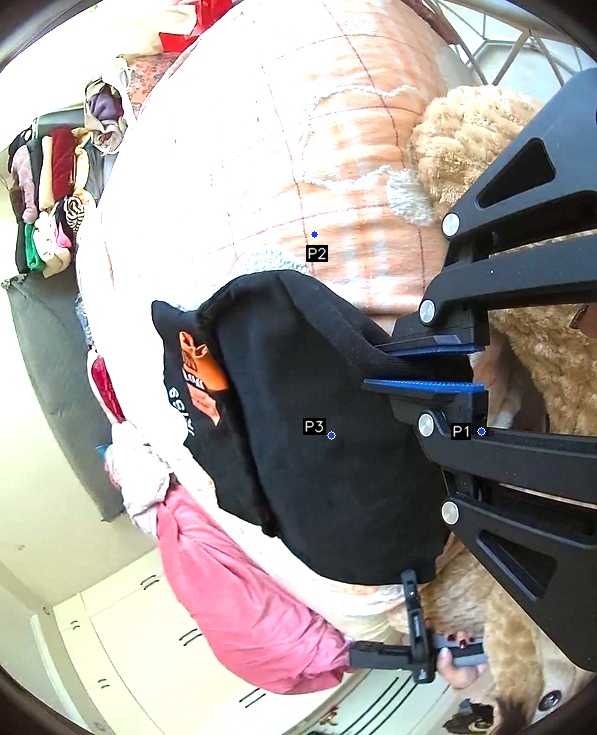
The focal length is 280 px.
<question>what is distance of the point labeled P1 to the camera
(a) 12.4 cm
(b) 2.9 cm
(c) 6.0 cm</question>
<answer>(c) 6.0 cm</answer>
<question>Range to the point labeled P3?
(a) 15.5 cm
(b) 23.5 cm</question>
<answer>(b) 23.5 cm</answer>
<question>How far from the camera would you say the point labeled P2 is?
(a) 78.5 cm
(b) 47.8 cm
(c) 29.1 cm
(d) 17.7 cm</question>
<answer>(d) 17.7 cm</answer>
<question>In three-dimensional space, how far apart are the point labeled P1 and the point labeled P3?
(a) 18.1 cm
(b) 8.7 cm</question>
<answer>(a) 18.1 cm</answer>
